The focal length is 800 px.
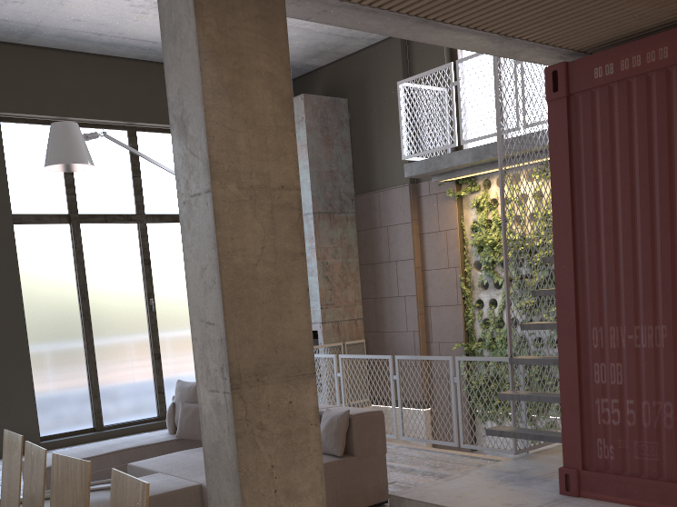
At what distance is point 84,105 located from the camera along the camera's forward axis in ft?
36.0

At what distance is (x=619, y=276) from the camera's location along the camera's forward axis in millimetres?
5505

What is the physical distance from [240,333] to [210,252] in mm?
415

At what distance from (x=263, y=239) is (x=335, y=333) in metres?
7.80

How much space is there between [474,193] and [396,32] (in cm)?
582

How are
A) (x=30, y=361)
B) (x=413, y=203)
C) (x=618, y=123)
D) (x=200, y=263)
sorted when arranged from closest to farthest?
(x=200, y=263), (x=618, y=123), (x=30, y=361), (x=413, y=203)

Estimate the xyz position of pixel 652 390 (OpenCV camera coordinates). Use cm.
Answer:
(211, 91, 529)

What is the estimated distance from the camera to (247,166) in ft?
13.1

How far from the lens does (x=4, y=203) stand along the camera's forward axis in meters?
10.2

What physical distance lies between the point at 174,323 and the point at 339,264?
258 centimetres

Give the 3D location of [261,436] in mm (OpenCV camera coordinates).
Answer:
(-385, 903, 3876)

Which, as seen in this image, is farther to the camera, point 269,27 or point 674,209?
point 674,209

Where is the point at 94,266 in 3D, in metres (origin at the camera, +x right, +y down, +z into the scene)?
(-3.34, 0.19, 11.01)

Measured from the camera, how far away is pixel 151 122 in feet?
38.0

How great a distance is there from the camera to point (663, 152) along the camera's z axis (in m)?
5.27

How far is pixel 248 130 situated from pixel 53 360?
7579 millimetres

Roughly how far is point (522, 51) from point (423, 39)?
0.85m

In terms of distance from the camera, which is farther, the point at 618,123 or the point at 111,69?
the point at 111,69

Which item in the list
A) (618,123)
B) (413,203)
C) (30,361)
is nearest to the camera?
(618,123)

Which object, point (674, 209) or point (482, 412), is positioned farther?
point (482, 412)

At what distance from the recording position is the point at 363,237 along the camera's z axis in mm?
11984

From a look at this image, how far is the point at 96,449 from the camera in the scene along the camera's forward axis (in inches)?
289

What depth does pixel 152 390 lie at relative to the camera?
37.2 feet
